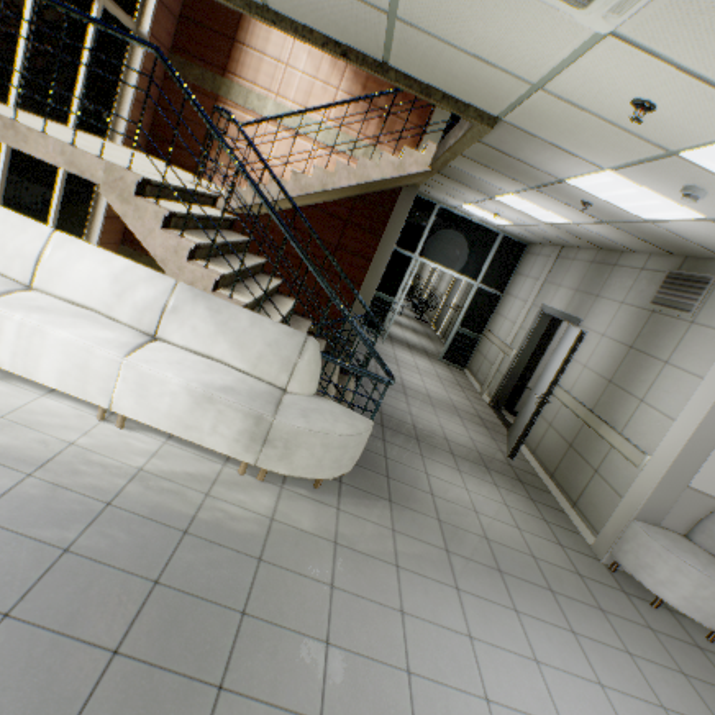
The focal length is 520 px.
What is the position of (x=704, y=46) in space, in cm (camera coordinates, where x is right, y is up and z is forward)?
(144, 127, 238)

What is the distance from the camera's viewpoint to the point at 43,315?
3917mm

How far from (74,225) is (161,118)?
2694 millimetres

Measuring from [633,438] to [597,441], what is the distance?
652 millimetres

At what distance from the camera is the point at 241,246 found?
22.8 ft

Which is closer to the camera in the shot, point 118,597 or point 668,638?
point 118,597

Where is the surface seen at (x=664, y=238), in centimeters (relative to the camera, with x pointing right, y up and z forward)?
(339, 127, 609)

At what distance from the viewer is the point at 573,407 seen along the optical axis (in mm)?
7363

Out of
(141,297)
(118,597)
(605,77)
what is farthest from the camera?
(141,297)

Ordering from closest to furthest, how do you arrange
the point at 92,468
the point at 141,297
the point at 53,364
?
1. the point at 92,468
2. the point at 53,364
3. the point at 141,297

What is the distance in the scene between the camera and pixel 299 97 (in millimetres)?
10084

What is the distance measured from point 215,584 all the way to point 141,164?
531 centimetres

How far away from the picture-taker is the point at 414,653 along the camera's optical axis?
2977 millimetres

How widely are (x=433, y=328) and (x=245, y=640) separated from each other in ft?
55.5

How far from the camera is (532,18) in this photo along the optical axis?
2777mm

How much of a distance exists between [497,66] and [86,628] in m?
3.94

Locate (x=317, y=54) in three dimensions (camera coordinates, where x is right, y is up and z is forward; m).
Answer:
(-0.74, 5.27, 9.93)

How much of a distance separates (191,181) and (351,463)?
5189 millimetres

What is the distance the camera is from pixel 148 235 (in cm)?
475

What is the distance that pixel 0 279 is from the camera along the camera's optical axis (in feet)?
13.8

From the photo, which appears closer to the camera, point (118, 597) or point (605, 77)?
point (118, 597)

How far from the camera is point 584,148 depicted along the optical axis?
431cm

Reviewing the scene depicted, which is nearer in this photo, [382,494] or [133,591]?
[133,591]
